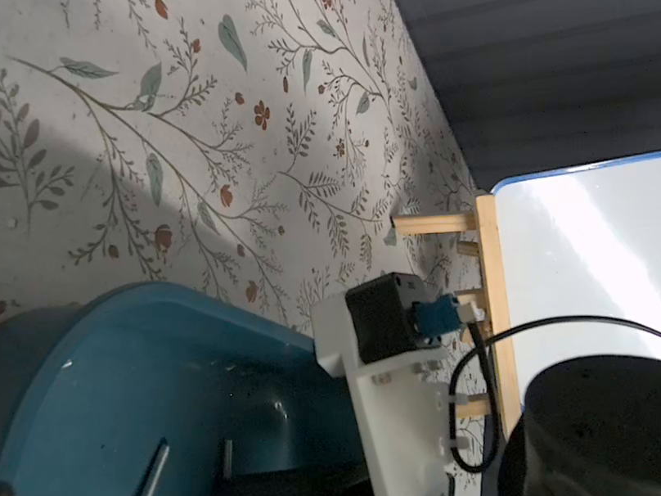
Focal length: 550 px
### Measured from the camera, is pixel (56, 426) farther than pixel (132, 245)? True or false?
false

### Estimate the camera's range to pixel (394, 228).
approximately 508 mm

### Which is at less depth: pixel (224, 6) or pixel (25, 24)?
pixel (25, 24)

